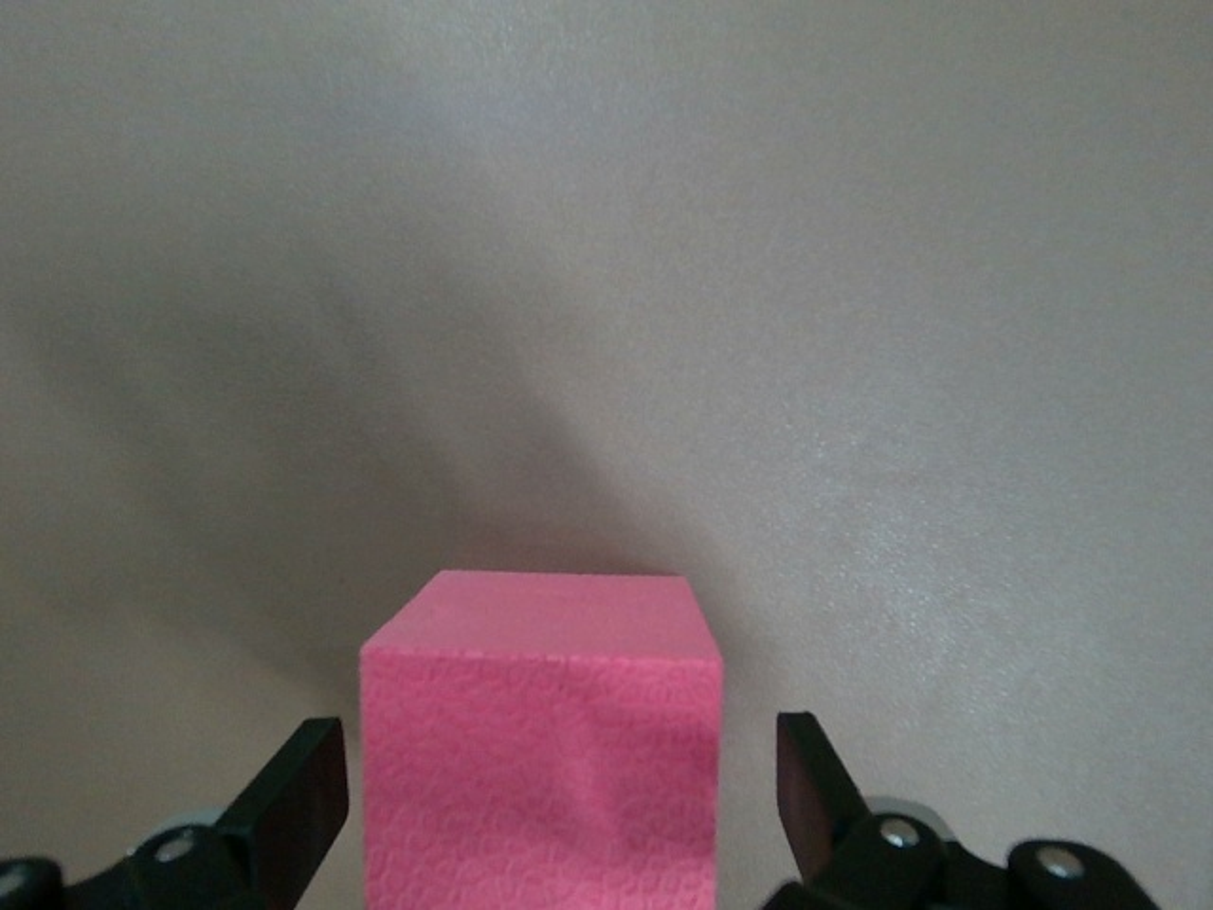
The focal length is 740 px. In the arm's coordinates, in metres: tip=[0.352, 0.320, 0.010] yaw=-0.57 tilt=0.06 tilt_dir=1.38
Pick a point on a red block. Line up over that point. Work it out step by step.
Red block: pixel (543, 738)
Spot straight below the gripper: (562, 725)
Offset right in the picture: about 0.000 m
Offset up in the picture: about 0.018 m
Picture right, in the arm's axes = (cos(yaw), sin(yaw)) = (cos(-0.57), sin(-0.57)) = (0.842, -0.540)
Picture up, in the arm's axes = (-sin(yaw), cos(yaw)) = (0.540, 0.842)
Move = offset right * picture right + offset up * picture up = 0.000 * (0.842, -0.540) + 0.018 * (0.540, 0.842) = (0.010, 0.015) m
Goal = tip + move = (0.352, 0.320) + (0.010, 0.015) = (0.362, 0.335) m
Length of the move = sqrt(0.010^2 + 0.015^2) = 0.018 m
Lined up before moving (within 0.02 m)? 0.018 < 0.02, so yes
